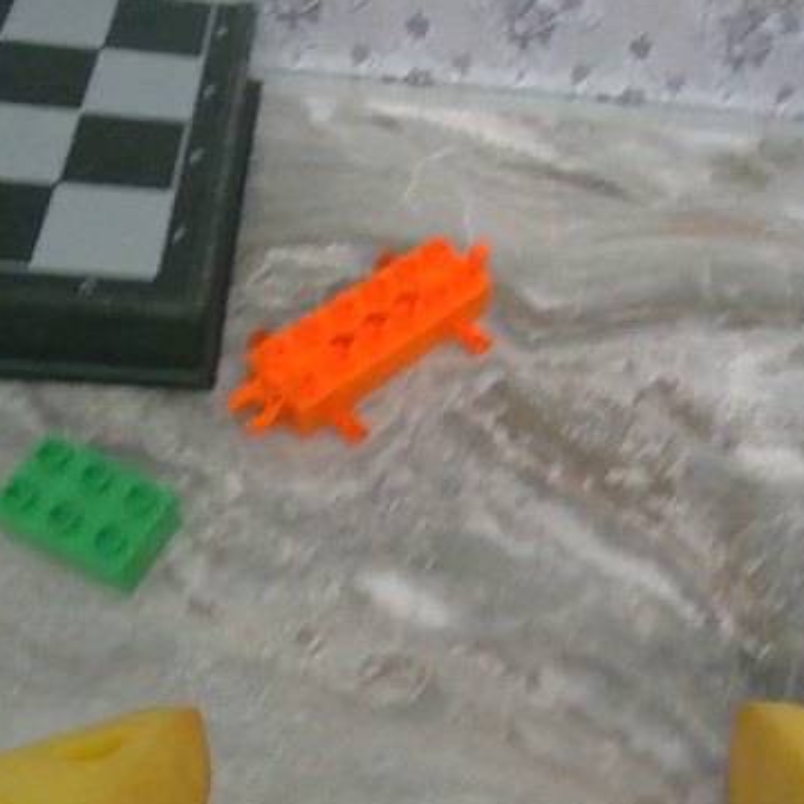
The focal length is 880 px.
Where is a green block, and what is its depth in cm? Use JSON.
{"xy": [72, 502], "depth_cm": 26.8}
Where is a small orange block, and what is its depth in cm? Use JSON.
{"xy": [426, 296], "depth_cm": 33.2}
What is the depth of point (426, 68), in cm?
45.0
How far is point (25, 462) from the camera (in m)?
0.28
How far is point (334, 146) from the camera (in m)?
0.40
